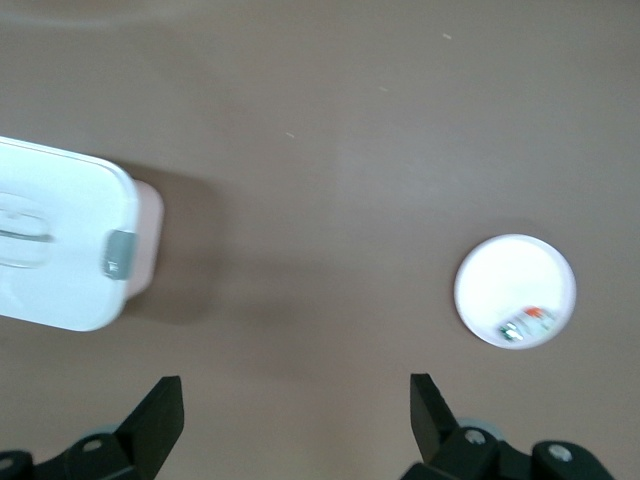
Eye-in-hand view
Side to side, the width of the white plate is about 191 mm.
